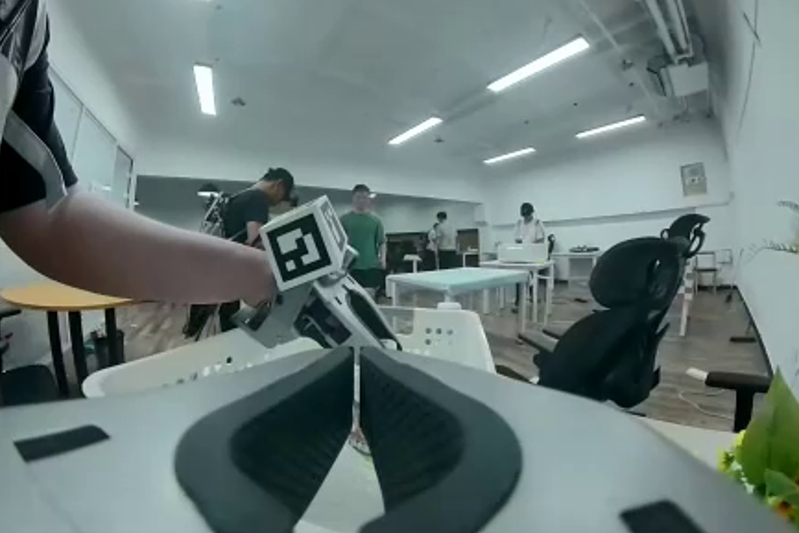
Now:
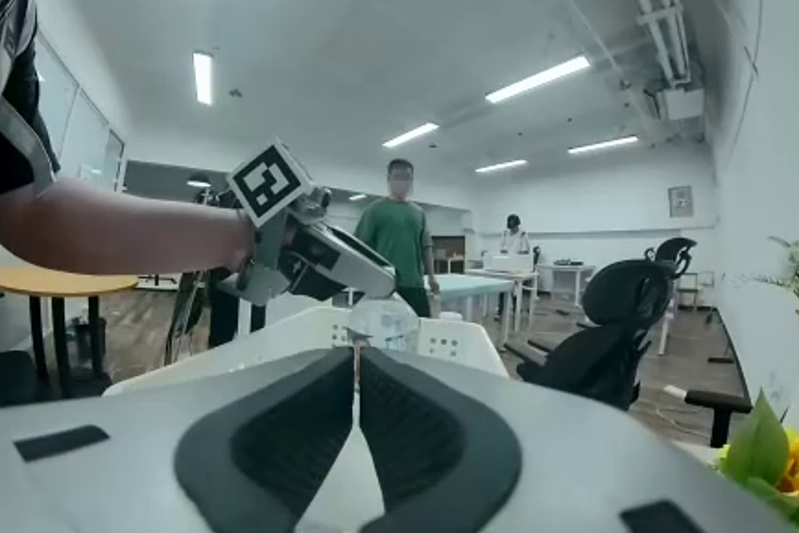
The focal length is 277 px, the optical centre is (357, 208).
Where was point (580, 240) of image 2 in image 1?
[595, 225]
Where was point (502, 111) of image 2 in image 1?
[506, 100]
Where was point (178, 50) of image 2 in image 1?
[179, 63]
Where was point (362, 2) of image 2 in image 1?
[356, 2]
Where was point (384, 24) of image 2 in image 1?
[380, 22]
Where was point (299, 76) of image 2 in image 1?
[300, 80]
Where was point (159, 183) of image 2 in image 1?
[170, 196]
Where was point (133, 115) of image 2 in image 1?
[140, 130]
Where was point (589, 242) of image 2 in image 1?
[604, 227]
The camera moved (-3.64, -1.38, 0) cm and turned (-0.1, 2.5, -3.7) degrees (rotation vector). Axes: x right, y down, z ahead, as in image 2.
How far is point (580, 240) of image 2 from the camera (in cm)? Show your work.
Same point in image 1: (595, 225)
Lens distortion: too large to triangulate
Depth ≈ 459.0 cm
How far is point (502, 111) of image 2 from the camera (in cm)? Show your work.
Same point in image 1: (506, 100)
Lens distortion: too large to triangulate
Depth ≈ 442.7 cm
